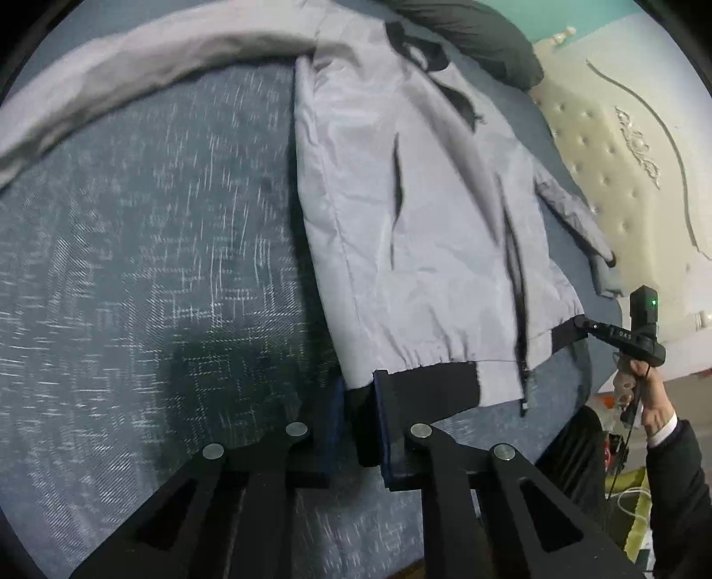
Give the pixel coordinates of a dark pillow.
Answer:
(481, 35)

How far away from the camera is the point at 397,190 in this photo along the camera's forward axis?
209mm

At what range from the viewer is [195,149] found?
151 millimetres

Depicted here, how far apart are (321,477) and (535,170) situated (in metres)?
0.638

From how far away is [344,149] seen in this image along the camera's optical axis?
0.186 metres

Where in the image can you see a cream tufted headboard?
(623, 156)

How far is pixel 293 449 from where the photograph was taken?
76 mm

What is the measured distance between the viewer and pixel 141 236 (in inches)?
4.92

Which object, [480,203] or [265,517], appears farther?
[480,203]

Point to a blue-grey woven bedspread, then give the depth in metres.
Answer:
(155, 249), 0.129 metres

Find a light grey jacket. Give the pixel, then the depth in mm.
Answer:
[413, 214], 211 mm

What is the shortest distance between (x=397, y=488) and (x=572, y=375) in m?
0.483

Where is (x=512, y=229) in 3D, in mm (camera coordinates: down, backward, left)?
(-89, -285, -191)

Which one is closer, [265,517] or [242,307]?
[265,517]

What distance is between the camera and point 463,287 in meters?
0.217

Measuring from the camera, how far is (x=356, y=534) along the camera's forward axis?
139mm

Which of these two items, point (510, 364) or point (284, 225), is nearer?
point (284, 225)

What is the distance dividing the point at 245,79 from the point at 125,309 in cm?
23.3

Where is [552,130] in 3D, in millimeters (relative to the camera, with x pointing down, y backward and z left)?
(-714, -741, -818)

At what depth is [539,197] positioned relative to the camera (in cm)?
47.6

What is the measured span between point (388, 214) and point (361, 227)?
3.2 centimetres
